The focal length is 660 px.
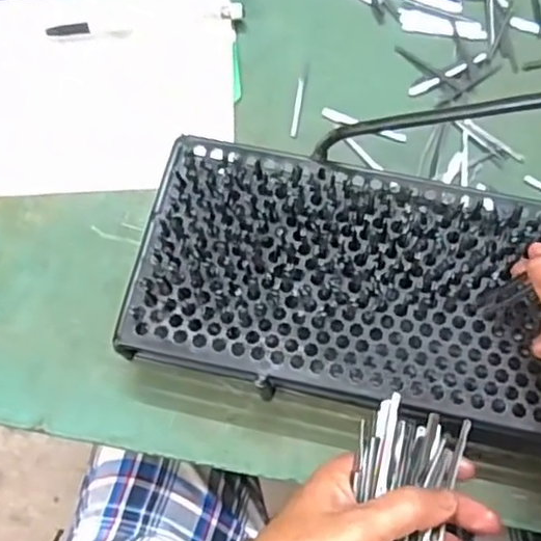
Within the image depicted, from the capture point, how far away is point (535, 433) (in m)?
0.359

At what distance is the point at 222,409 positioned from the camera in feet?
1.461

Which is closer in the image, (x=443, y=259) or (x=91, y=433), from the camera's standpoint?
(x=443, y=259)

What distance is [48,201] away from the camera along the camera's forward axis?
507 mm

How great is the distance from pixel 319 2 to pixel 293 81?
0.080m

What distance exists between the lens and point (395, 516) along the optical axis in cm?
31.4

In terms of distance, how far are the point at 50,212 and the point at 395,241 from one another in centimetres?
26.3

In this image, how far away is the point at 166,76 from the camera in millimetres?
532

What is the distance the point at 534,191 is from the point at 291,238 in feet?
0.662

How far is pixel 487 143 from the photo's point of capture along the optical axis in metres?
0.490

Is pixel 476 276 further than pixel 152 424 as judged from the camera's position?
No

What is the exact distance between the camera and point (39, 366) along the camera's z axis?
469 mm

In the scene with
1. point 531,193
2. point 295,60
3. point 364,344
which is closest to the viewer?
point 364,344

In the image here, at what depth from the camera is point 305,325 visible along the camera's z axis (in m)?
0.391

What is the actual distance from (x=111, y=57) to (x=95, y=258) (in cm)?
16.7

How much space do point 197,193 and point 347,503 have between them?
20.7 cm

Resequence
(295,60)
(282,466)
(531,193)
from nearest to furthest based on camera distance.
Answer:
1. (282,466)
2. (531,193)
3. (295,60)

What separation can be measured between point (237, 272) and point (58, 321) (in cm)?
15.3

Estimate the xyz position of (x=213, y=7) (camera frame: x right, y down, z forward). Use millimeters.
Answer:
(-45, -212, 533)

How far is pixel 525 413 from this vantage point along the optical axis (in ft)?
1.191

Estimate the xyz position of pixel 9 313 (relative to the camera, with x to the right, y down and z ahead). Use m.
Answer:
(-0.184, 0.030, 0.485)

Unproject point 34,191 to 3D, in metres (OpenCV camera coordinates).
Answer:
(-0.175, -0.059, 0.507)

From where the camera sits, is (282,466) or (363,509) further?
(282,466)
